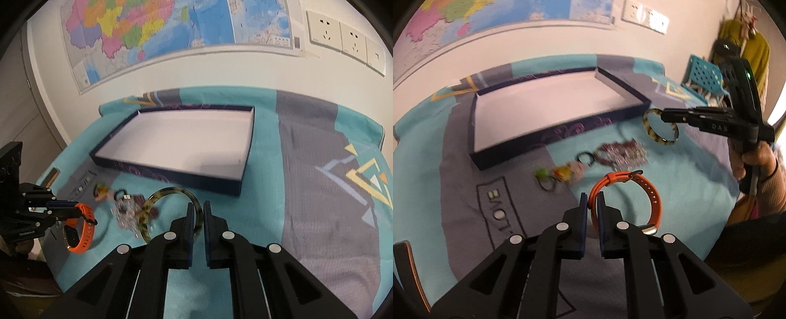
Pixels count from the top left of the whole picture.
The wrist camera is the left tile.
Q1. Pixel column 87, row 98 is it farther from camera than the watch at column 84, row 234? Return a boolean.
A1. true

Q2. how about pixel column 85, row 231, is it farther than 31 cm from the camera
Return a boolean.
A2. false

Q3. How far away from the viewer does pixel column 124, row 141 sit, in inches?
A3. 12.2 in

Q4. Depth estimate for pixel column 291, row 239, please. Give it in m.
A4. 0.119 m

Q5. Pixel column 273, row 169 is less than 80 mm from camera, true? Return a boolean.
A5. false

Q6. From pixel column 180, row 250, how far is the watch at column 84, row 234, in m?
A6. 0.134 m

